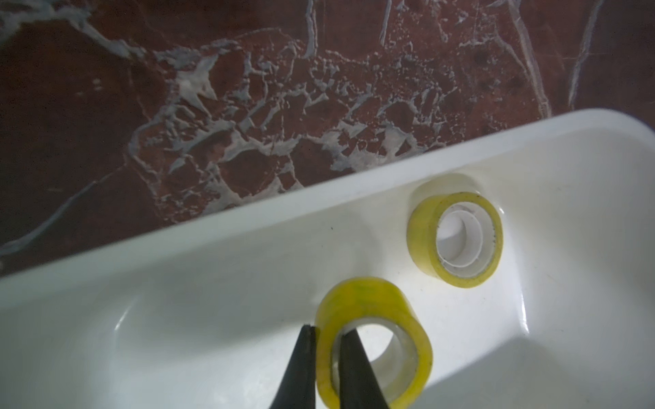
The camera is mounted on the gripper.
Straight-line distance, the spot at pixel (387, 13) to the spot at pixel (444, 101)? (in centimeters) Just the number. 5.6
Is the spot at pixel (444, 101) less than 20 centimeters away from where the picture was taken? Yep.
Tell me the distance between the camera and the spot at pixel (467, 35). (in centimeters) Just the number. 13.8
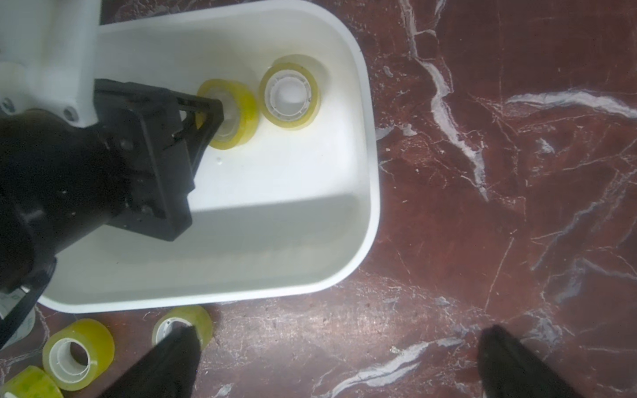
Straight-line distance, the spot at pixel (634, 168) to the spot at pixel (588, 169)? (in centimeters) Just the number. 3.4
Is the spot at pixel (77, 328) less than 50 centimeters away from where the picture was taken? Yep.
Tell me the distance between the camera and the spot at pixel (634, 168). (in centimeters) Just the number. 21.4
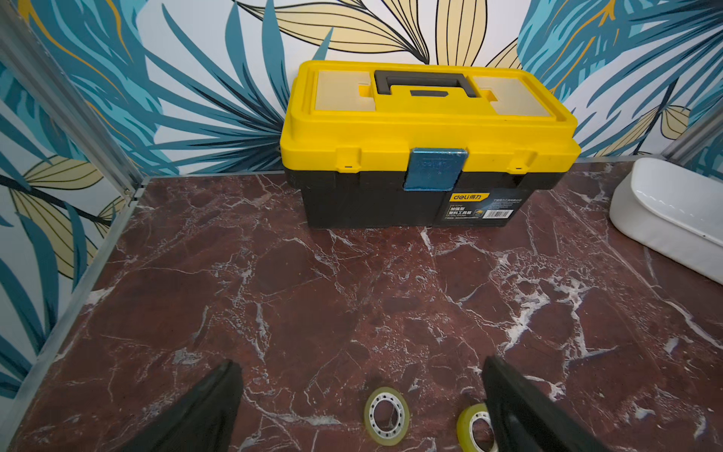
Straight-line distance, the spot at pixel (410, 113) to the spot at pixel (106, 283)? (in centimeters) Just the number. 43.7
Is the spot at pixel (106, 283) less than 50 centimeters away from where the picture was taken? Yep.
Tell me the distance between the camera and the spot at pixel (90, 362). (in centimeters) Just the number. 28.0
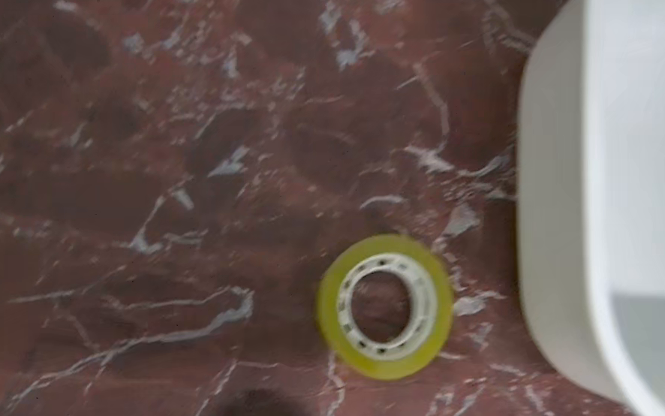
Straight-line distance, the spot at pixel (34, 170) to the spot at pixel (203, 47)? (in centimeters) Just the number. 7.6
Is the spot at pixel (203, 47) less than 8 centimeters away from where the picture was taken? Nope.
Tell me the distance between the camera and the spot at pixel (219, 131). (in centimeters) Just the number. 19.8
